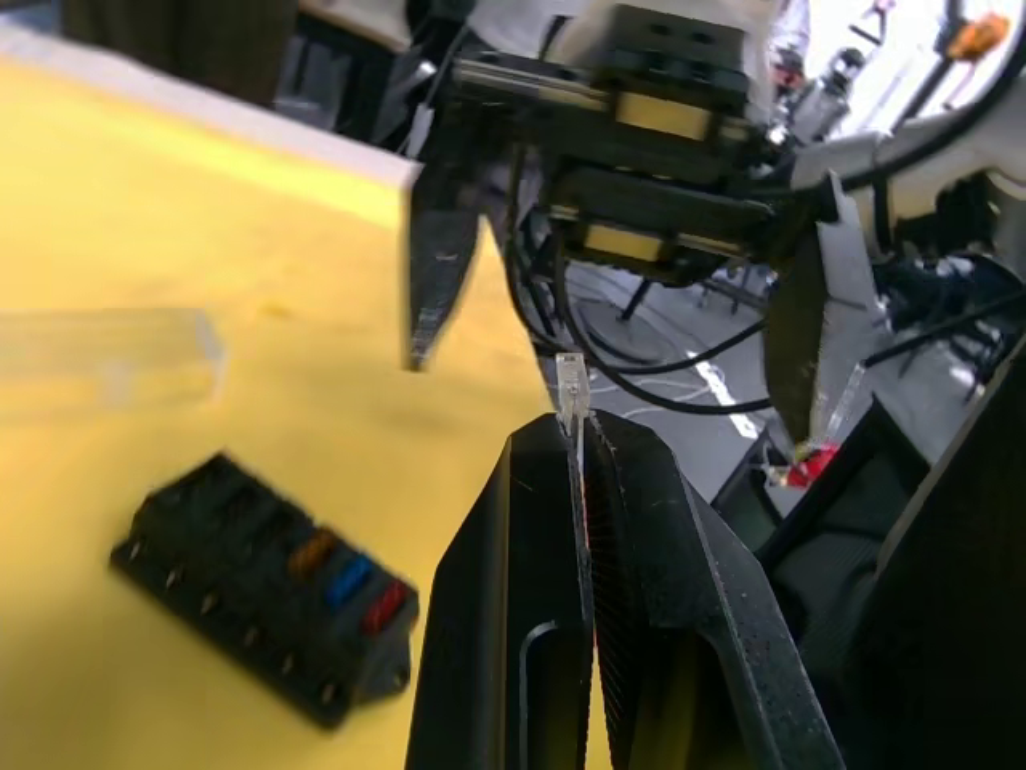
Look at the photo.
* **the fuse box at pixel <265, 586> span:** 9.9 centimeters
